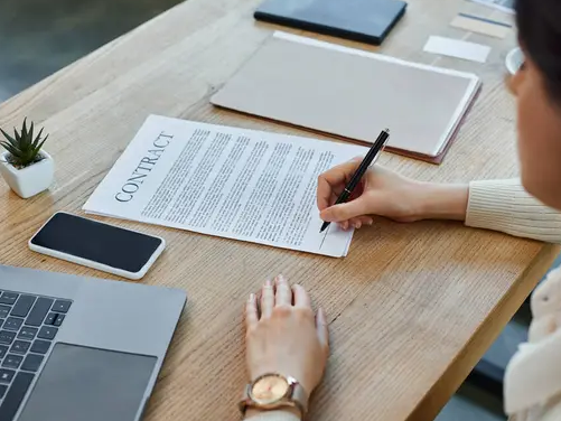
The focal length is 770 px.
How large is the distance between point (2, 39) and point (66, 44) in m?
0.27

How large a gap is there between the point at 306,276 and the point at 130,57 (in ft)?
1.85

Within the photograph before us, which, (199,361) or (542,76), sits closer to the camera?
(542,76)

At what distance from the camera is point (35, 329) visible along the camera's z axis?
0.81 metres

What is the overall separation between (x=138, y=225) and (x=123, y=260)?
0.22 ft

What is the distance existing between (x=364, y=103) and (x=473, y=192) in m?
0.26

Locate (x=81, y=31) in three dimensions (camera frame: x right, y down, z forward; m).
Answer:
(-0.79, -0.70, 3.07)

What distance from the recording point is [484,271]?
89cm

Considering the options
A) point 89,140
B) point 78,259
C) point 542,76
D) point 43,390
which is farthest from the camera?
point 89,140

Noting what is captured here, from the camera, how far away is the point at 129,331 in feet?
2.66

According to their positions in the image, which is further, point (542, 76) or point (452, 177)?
point (452, 177)

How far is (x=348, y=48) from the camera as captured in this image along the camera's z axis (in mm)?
1279

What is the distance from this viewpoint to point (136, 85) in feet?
3.93

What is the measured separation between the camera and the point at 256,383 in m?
0.75

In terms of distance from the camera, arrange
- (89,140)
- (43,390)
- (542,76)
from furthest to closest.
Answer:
(89,140), (43,390), (542,76)

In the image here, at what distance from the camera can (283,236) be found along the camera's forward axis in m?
0.94

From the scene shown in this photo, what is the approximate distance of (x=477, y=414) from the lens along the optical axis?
1.67 m

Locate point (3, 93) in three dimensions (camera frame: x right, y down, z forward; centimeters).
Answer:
(-99, -42, 278)

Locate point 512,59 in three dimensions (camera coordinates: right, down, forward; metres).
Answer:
(0.37, -0.24, 1.24)

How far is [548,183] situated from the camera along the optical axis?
0.63m

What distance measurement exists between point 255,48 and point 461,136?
390 mm

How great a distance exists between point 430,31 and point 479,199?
19.3 inches
